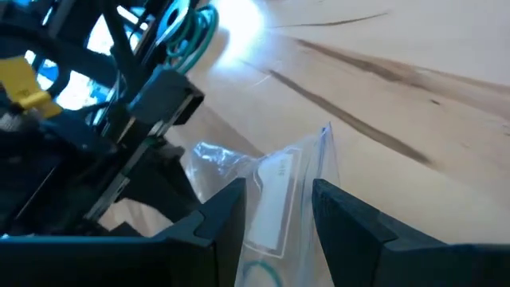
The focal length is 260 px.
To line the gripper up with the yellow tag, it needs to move 13.1 cm left.
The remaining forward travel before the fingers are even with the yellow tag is 3.6 cm.
